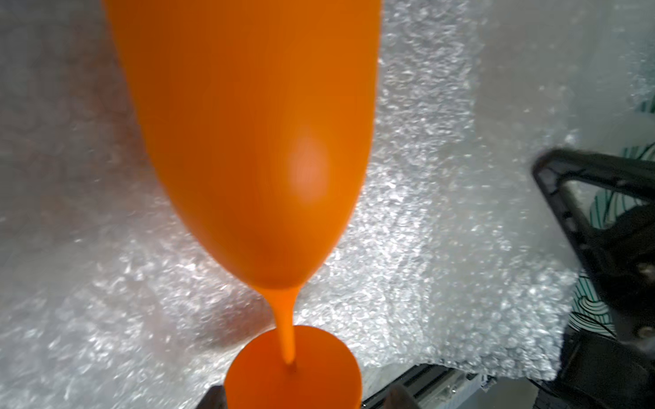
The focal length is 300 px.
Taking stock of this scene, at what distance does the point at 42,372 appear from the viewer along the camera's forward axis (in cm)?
11.6

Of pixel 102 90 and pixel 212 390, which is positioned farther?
pixel 102 90

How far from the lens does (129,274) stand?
12.9 cm

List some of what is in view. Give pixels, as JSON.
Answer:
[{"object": "flattened bubble wrap", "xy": [439, 230]}]

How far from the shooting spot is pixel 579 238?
0.181 m

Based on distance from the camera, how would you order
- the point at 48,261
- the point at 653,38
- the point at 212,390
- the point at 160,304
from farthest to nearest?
the point at 653,38
the point at 160,304
the point at 48,261
the point at 212,390

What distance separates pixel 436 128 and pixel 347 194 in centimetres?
14.5

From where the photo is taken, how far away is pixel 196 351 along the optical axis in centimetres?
15.8

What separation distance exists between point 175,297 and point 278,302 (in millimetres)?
68

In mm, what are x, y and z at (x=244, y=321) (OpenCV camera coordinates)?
(-51, 66, 173)

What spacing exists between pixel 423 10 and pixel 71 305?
233mm

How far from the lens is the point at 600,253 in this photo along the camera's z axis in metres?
0.174

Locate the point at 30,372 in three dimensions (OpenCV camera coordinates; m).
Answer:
(-0.127, 0.067, 0.113)

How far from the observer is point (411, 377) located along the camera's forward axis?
0.311 meters

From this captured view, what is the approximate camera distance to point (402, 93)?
0.646ft

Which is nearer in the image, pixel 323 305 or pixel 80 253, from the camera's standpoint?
pixel 80 253

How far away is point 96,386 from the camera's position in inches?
5.12

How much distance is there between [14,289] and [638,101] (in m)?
0.738
